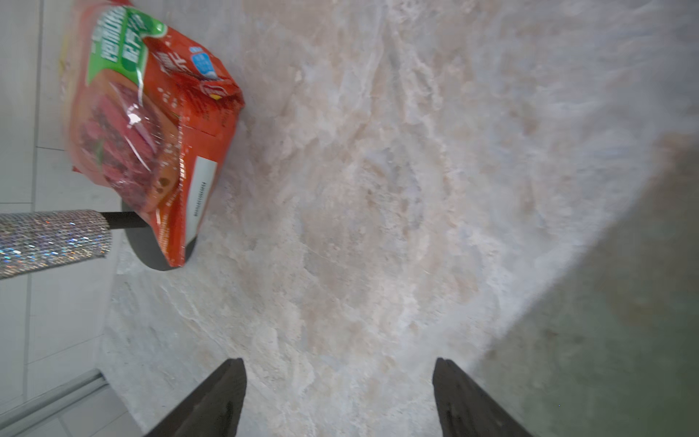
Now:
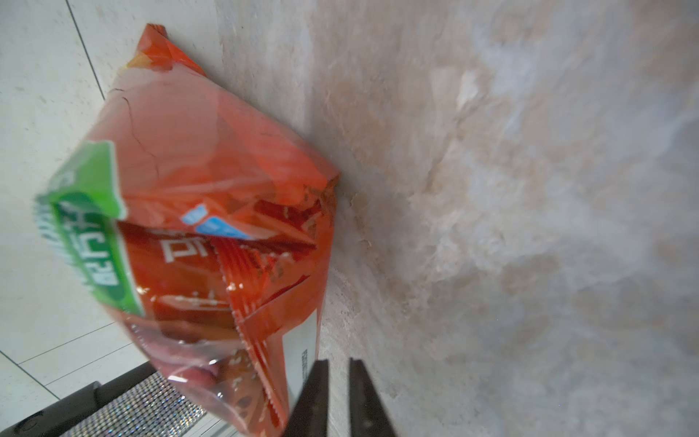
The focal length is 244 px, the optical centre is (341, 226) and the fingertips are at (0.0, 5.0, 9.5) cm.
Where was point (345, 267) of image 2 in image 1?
[235, 164]
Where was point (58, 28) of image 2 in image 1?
out of view
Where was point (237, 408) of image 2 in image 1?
[157, 183]
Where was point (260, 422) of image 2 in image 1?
[166, 206]
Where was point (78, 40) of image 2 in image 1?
out of view
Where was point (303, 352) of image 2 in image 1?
[203, 183]
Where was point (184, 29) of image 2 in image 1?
out of view
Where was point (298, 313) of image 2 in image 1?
[209, 152]
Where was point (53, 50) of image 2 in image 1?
out of view
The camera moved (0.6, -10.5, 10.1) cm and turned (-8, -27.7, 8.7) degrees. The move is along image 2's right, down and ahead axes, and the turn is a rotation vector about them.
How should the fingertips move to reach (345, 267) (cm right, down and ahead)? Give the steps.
Same point in image 1: (235, 164)
Lens distortion: small
Corrected for the turn = (235, 164) rotated by (8, 27.7, -8.7) degrees = (347, 141)
Disparity in y = 141 − 267 = -126 px
Pixels from centre = 141 − 226 = -85 px
Depth = (focal length × move down − pixels from centre × move ahead) / disparity = (244 × (-10.5) − (-85) × 10.1) / (-126) = (-2562 − (-858.5)) / (-126) = -1703.5 / (-126) = 13.5 cm
Right of the camera ≈ 0.2 cm
Down from the camera ≈ 2.1 cm
Offset = (right, down, depth) − fingertips = (0.2, 2.1, 13.5) − (0.0, 5.0, 9.5) = (0.2, -2.9, 4.0) cm
If I closed now, would that point be between the fingertips? no
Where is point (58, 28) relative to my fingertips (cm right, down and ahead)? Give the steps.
Same point in image 1: out of view, so can't triangulate
Estimated depth ≈ 13.6 cm
Right of the camera ≈ -15.7 cm
Down from the camera ≈ -10.4 cm
Offset = (right, down, depth) − fingertips = (-15.7, -10.4, 13.6) − (0.0, 5.0, 9.5) = (-15.7, -15.4, 4.1) cm
If I closed now, would that point be between the fingertips? no
